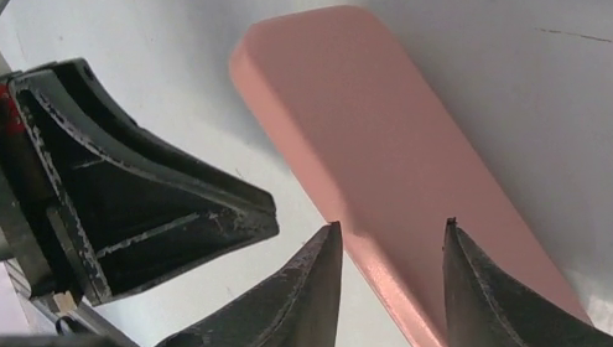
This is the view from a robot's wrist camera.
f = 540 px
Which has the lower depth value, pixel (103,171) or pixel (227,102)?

pixel (103,171)

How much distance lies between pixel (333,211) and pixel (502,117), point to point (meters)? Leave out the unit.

0.084

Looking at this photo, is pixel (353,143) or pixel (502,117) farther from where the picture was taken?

pixel (502,117)

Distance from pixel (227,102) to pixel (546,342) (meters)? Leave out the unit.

0.276

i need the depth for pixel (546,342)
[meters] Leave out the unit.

0.065

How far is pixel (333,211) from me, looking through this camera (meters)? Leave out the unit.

0.159

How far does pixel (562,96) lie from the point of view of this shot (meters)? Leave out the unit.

0.177

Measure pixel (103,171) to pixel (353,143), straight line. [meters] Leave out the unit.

0.126

